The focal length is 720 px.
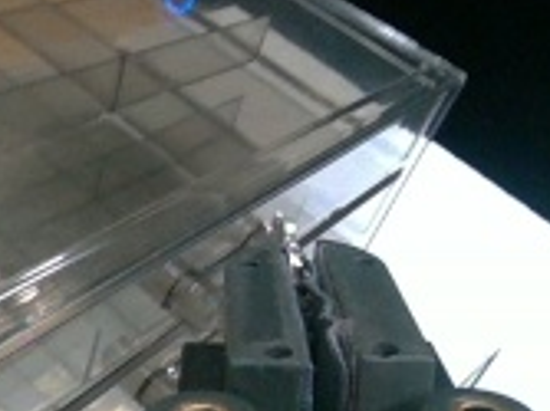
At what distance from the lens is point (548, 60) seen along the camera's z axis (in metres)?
0.744

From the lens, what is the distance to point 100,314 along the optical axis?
4.86 inches

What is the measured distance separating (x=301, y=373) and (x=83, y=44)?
19.1cm

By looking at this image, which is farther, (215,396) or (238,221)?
(238,221)

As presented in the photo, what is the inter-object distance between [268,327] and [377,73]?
16.1 centimetres

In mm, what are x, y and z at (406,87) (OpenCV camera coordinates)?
(39, -35, 220)

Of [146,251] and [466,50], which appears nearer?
[146,251]

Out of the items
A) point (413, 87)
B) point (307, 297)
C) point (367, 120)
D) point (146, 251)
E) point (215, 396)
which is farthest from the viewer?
point (413, 87)

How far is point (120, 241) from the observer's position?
0.415 ft

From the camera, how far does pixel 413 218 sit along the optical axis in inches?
14.07

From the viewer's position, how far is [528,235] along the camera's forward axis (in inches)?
15.06

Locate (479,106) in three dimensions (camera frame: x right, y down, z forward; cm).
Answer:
(21.7, -10.4, 79.7)

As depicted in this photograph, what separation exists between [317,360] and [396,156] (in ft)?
0.483

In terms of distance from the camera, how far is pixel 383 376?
0.077 m

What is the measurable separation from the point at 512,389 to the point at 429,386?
230 mm

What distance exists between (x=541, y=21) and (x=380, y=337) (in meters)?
0.728

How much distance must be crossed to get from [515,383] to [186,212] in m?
0.203

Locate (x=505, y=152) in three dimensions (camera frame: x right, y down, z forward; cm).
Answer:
(24.6, -5.4, 79.3)

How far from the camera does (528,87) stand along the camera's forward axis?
2.500 feet

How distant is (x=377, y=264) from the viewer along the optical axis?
0.103m

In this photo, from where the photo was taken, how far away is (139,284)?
0.130 metres

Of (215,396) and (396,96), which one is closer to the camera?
(215,396)

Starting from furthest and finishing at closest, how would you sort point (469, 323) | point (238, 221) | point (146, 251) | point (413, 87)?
point (469, 323), point (413, 87), point (238, 221), point (146, 251)
